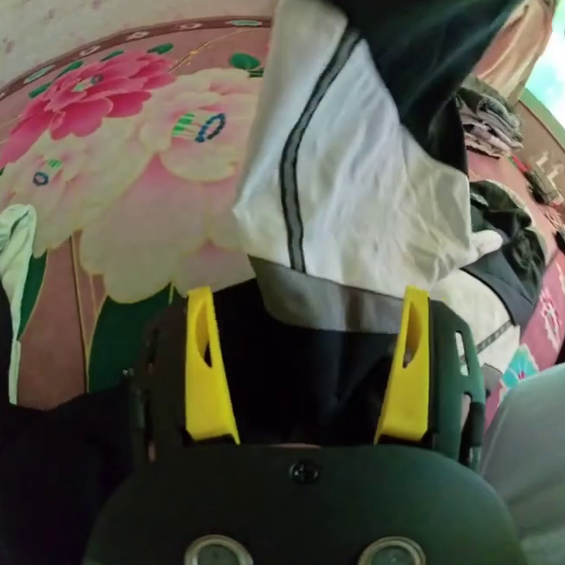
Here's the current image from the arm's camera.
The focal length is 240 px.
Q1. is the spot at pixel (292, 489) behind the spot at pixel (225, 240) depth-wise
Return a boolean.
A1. False

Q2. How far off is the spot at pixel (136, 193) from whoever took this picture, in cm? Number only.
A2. 28.9

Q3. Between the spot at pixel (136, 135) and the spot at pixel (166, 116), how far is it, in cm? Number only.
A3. 7.3

